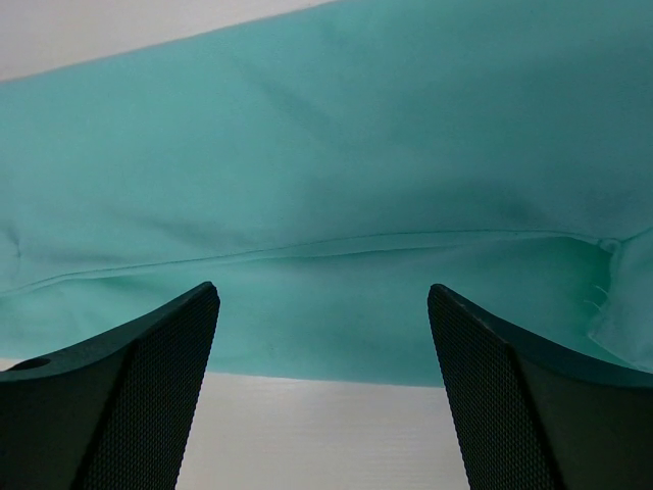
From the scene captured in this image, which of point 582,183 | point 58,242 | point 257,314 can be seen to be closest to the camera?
point 582,183

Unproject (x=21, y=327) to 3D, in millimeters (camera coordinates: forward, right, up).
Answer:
(258, -200, -54)

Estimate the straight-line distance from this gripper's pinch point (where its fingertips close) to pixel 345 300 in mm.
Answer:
46

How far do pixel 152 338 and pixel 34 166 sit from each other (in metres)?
0.205

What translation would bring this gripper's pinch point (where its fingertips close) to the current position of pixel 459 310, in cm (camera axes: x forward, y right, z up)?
(-3.3, 4.1, -0.1)

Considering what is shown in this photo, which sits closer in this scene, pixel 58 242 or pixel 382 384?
pixel 382 384

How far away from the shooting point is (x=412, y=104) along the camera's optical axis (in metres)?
0.175

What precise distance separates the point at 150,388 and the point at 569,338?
0.162 meters

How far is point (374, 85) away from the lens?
0.178 m

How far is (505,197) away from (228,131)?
134mm

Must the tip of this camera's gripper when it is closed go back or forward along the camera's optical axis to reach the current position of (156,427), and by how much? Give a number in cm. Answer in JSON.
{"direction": "back", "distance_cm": 5.2}

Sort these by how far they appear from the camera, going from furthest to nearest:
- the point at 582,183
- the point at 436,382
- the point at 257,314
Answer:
the point at 257,314, the point at 436,382, the point at 582,183

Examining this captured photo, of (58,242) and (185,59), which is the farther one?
(58,242)

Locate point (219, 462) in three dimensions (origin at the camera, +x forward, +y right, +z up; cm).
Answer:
(22.7, -6.2, -12.5)

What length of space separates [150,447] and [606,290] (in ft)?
0.572

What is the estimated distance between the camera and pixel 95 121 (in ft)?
0.719

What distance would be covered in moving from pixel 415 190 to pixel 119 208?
0.163m

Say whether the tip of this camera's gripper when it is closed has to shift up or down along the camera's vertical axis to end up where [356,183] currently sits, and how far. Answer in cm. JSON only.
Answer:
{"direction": "up", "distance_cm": 4.7}

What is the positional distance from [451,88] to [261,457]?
211 millimetres

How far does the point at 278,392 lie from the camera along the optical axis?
213mm

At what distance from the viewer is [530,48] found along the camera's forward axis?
159 mm

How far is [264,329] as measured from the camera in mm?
208

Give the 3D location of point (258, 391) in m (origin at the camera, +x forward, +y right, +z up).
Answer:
(0.215, -0.037, -0.079)

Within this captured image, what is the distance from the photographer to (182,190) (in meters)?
0.212

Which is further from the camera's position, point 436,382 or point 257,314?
point 257,314

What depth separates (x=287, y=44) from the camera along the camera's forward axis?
7.29 inches

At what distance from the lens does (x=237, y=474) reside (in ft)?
0.736
